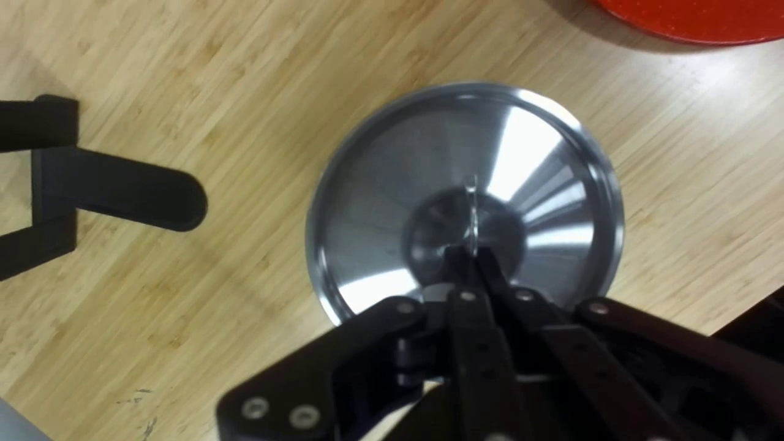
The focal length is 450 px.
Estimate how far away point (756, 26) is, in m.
0.262
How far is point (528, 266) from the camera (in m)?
0.176
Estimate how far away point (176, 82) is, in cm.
32.5
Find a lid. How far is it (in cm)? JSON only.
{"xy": [472, 144], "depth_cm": 16.8}
